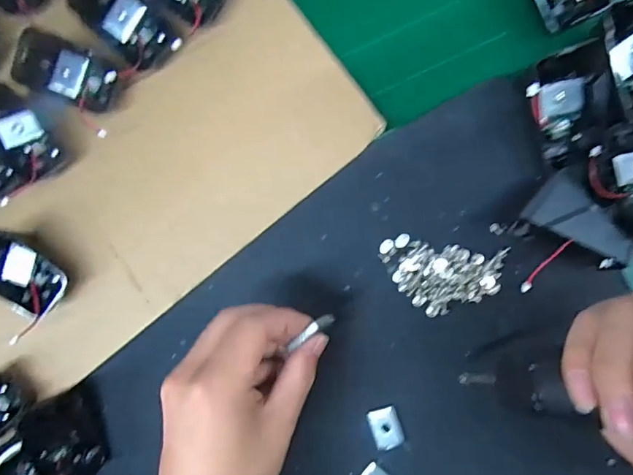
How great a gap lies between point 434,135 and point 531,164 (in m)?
0.065

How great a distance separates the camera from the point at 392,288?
0.296 meters

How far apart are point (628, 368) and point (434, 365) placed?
0.159 m

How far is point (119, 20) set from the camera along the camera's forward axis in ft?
1.073

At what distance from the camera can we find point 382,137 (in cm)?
29.4

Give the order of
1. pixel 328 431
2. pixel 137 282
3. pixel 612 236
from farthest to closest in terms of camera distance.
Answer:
pixel 137 282 > pixel 328 431 > pixel 612 236

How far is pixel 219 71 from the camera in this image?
33.6cm

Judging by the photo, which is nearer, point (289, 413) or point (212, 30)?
point (289, 413)

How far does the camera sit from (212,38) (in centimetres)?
33.0

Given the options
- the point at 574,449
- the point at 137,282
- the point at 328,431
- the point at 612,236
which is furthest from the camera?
the point at 137,282

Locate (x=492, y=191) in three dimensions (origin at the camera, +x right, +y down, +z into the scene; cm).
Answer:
(11.7, -3.0, 27.3)

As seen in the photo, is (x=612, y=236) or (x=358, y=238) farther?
(x=358, y=238)

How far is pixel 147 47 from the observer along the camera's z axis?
331mm

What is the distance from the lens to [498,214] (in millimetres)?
273

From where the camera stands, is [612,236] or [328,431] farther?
[328,431]

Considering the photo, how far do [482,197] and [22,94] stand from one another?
1.129ft

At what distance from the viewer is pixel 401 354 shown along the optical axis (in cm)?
29.7

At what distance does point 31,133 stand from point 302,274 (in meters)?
0.244

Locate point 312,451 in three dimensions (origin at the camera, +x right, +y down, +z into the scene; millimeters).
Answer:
(-2, 157, 315)

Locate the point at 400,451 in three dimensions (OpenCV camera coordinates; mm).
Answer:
(60, 152, 299)

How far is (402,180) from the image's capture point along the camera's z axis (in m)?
0.294

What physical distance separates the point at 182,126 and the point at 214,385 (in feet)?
0.660

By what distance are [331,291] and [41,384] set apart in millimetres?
252
